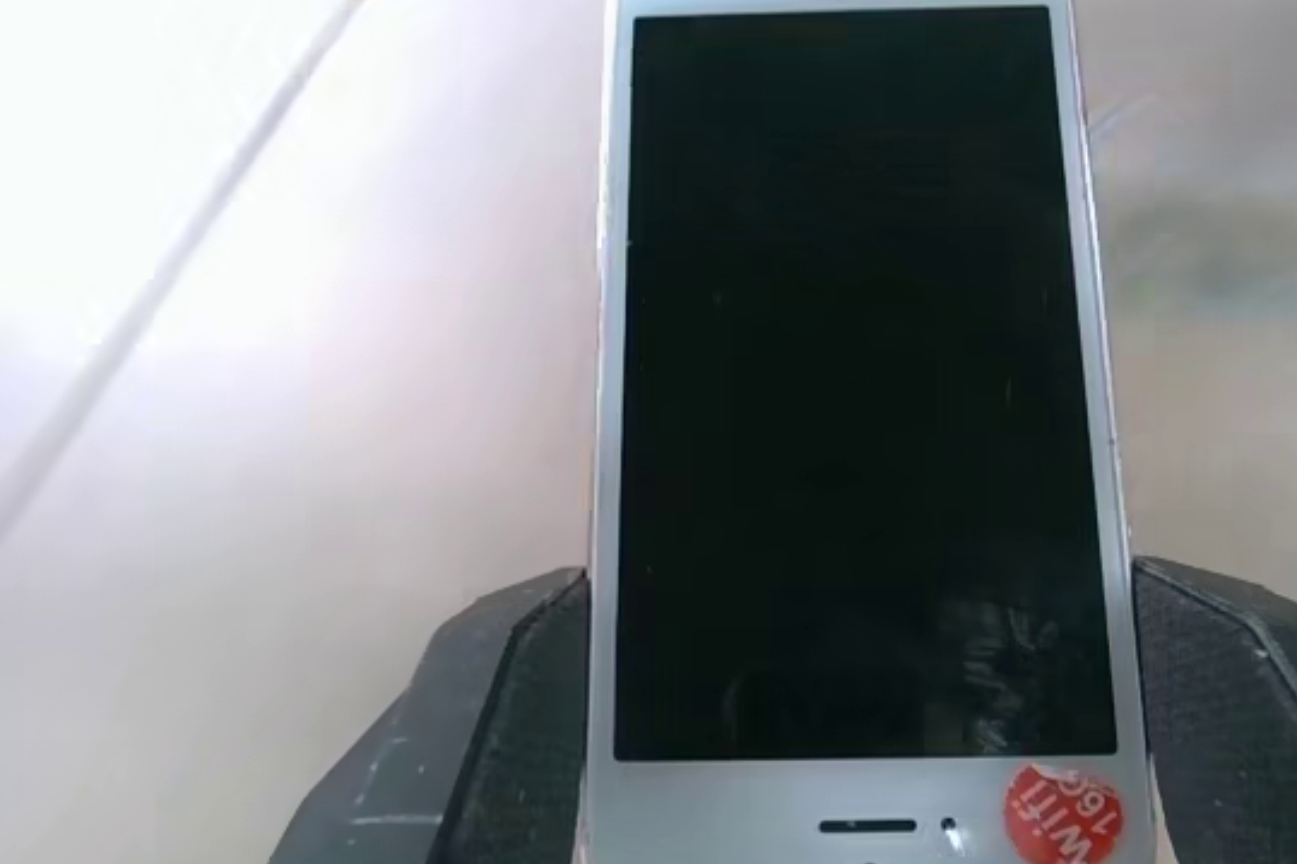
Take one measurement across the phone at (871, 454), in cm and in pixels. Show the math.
Physical span ≈ 5.8 cm
Edges: (597, 454), (1115, 454)
Span in pixels = 1115 - 597 = 518 px
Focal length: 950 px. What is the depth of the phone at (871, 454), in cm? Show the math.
Depth = focal length · physical span / span in pixels = 950 · 5.8 / 518 = 10.6 cm
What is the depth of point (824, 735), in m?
0.102
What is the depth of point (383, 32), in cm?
23.6
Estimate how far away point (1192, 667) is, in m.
0.089
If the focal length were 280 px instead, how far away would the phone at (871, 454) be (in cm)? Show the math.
Depth = focal length · physical span / span in pixels = 280 · 5.8 / 518 = 3.1 cm
